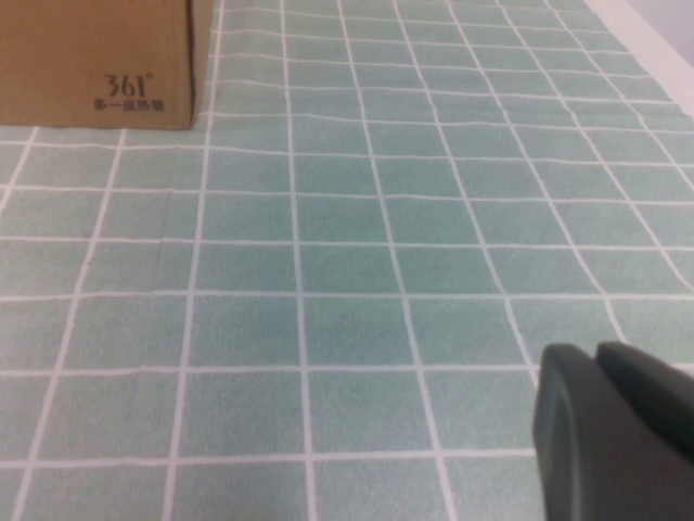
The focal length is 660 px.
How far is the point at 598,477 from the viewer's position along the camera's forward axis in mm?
69

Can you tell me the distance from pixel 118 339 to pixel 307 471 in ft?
0.323

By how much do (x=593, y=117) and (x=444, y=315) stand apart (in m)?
0.224

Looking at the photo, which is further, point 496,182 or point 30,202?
point 496,182

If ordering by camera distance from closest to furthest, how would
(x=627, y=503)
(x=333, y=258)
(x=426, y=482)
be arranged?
(x=627, y=503)
(x=426, y=482)
(x=333, y=258)

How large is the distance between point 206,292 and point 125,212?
70 mm

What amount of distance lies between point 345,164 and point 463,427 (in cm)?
17.9

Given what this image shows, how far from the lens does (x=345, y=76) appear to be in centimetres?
45.4

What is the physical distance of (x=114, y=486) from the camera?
22.9 centimetres

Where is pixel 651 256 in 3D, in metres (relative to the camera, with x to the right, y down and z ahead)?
(0.160, -0.009, 0.347)

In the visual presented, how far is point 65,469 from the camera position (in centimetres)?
23.2

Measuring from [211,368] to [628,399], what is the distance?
20.0 centimetres

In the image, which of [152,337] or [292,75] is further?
[292,75]

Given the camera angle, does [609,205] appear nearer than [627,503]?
No

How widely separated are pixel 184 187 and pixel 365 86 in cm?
16.0

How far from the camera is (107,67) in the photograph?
1.169ft

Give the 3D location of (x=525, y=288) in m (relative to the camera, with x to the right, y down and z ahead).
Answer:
(0.088, 0.007, 0.321)

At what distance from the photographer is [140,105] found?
37.4 cm

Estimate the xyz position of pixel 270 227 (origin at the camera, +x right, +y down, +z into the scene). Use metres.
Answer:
(-0.038, -0.024, 0.335)

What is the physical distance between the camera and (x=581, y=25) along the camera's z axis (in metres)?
0.552

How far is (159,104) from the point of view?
375mm

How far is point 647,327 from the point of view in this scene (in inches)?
12.18

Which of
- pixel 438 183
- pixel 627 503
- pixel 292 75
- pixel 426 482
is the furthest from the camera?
pixel 292 75
